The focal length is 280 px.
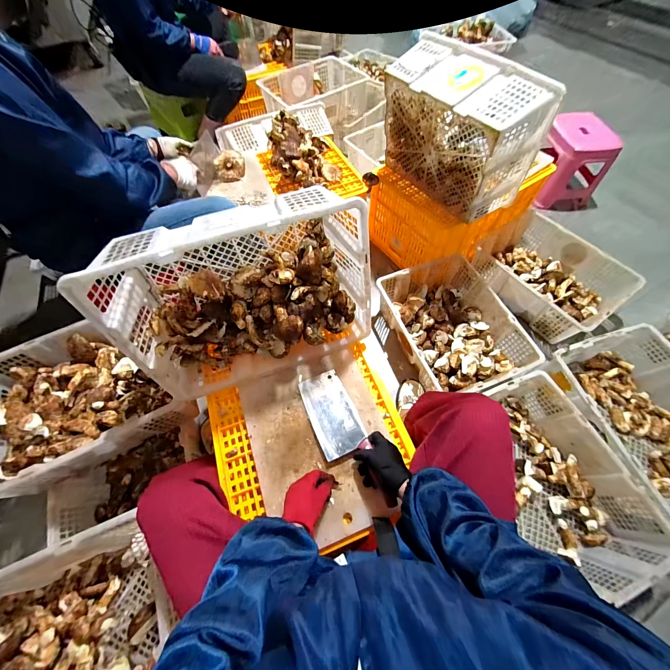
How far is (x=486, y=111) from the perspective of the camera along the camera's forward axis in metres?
0.661

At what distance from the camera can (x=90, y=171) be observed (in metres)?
0.585

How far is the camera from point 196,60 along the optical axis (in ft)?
4.188

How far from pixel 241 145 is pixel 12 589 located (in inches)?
55.66

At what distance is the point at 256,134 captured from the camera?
3.758 feet

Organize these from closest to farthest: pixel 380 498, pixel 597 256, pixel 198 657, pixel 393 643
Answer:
pixel 393 643
pixel 198 657
pixel 380 498
pixel 597 256

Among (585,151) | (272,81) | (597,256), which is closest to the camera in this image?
(597,256)

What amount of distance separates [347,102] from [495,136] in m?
1.000

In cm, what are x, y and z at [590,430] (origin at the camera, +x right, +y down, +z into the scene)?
(64.8, 24.1, 71.6)

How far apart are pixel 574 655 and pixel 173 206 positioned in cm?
93.0

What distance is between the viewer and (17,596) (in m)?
0.597

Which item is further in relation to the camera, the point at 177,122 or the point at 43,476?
the point at 177,122

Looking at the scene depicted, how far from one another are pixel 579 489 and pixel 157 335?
1099 millimetres

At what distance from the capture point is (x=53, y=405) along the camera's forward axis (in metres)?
0.682

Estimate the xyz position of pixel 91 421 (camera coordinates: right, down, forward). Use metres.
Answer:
(-0.578, 0.204, 0.671)

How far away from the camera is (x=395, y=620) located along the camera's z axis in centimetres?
23.0

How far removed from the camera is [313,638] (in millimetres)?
224

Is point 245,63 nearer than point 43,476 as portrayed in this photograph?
No

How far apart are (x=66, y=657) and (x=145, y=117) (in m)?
2.339

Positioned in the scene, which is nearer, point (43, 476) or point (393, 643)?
point (393, 643)

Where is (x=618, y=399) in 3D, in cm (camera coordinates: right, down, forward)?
(87.7, 19.9, 87.4)

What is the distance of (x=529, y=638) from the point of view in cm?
19.7

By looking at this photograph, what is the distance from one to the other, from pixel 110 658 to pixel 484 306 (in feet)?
4.243
